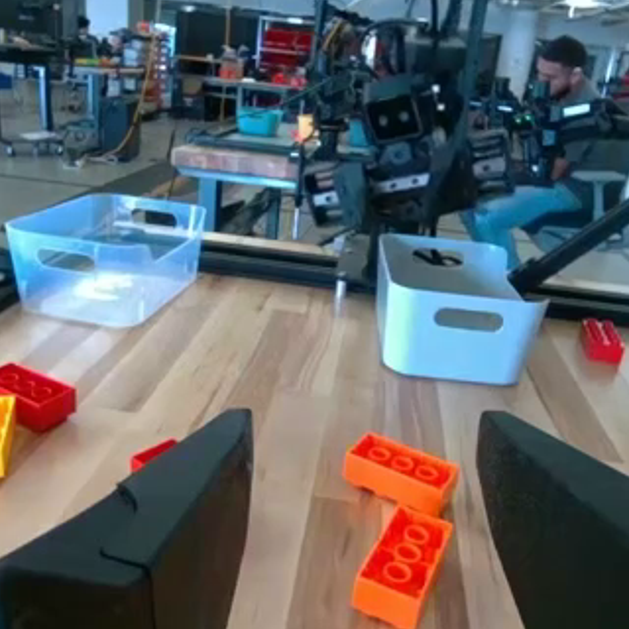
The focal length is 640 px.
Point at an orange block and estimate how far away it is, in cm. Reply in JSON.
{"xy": [396, 578], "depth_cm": 31.2}
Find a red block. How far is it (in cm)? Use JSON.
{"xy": [46, 396], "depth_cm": 42.6}
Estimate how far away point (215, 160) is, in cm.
178.0
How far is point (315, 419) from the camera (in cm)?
47.3
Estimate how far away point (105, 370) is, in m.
0.51
